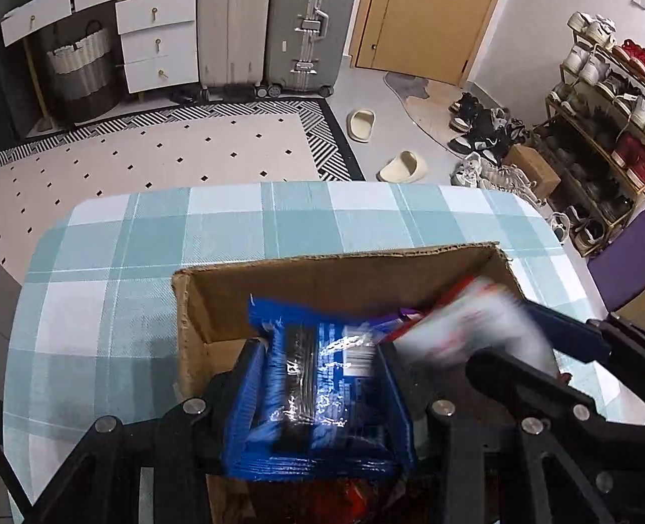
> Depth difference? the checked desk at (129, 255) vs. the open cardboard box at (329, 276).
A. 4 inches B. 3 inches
A
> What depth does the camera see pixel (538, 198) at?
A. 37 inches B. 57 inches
B
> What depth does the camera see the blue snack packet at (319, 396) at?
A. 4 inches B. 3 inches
A
